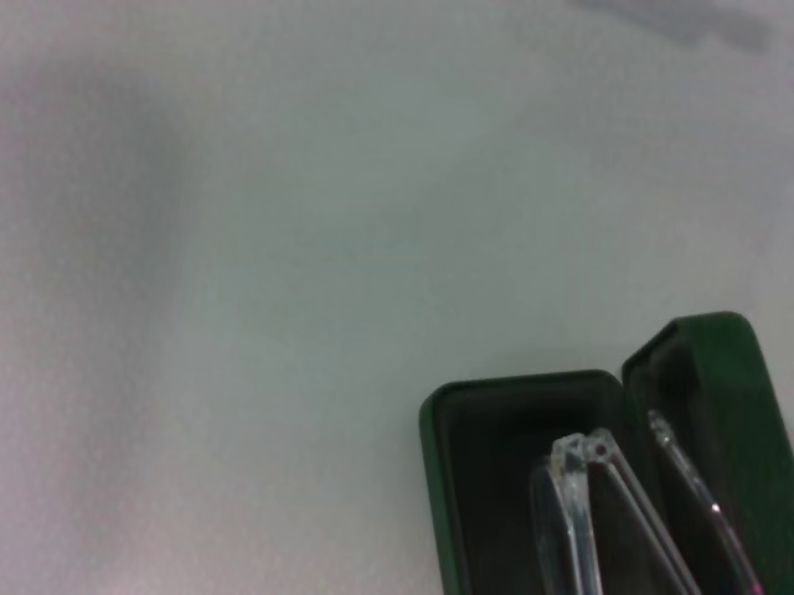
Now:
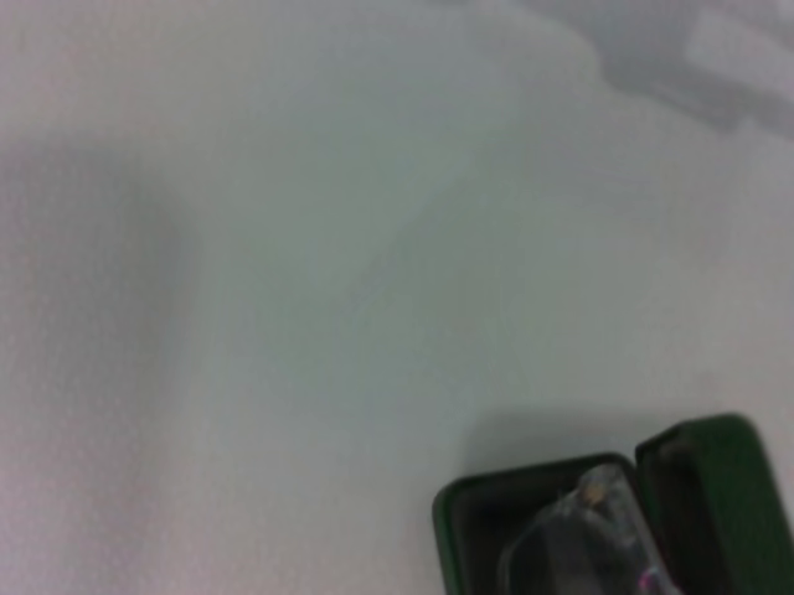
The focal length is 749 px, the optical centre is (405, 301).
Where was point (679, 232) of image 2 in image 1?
[680, 177]
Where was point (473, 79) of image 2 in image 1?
[478, 19]
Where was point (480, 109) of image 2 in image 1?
[484, 49]
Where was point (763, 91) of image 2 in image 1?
[773, 40]
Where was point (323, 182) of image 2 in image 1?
[323, 115]
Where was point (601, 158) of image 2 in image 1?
[604, 101]
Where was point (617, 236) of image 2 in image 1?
[616, 178]
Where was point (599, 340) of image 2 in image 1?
[593, 279]
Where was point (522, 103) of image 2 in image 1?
[527, 44]
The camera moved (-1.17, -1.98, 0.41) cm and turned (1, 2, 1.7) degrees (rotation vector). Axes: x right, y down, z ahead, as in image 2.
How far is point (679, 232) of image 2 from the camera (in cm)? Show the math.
In image 1: (680, 177)
Lens distortion: small
Without the rotation = (680, 177) rotated by (-1, -2, -1.7) degrees = (646, 184)
Shift in y = 184 − 232 = -48 px
Pixels from centre = 184 − 301 = -117 px
Depth = (focal length × move down − pixels from centre × move ahead) ÷ shift = (749 × (-1.98) − (-117) × 0.41) ÷ (-48) = (-1483.02 − (-47.97)) ÷ (-48) = -1435.05 ÷ (-48) = 29.9 cm
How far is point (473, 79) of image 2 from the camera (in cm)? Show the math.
In image 1: (478, 19)
Lens distortion: small
Without the rotation = (478, 19) rotated by (-1, -2, -1.7) degrees = (443, 33)
Shift in y = 33 − 79 = -46 px
Pixels from centre = 33 − 301 = -268 px
Depth = (focal length × move down − pixels from centre × move ahead) ÷ shift = (749 × (-1.98) − (-268) × 0.41) ÷ (-46) = (-1483.02 − (-109.88)) ÷ (-46) = -1373.14 ÷ (-46) = 29.9 cm
